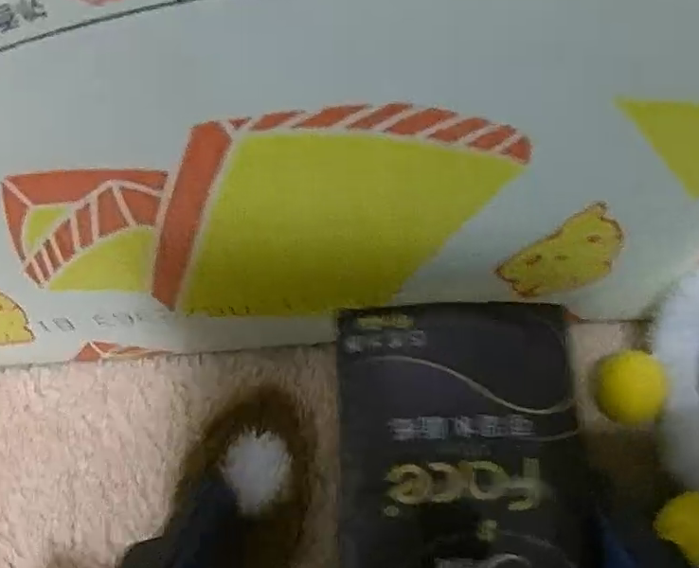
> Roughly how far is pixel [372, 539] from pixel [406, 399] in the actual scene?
Around 2.6 centimeters
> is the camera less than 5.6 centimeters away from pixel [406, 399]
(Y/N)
N
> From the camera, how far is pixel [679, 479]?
Around 10.2 centimeters
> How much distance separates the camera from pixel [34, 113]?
Around 6.7 centimeters
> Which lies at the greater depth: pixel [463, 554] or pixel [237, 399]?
Pixel [237, 399]
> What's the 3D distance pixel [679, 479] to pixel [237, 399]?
Around 9.6 centimeters
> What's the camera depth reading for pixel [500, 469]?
Around 9.8 centimeters
